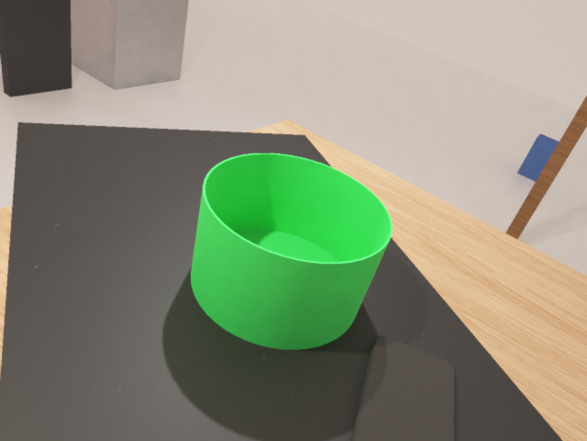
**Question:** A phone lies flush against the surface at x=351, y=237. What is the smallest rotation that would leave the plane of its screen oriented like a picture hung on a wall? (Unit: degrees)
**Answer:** 1°

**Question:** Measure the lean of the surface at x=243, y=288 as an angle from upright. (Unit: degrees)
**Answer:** 1°

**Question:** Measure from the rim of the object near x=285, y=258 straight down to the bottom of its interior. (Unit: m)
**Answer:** 0.087 m

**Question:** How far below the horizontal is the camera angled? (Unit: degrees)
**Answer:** 33°

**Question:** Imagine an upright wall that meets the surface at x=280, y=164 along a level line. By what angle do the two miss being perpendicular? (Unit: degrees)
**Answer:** 90°

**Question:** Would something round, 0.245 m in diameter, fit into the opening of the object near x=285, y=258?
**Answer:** no

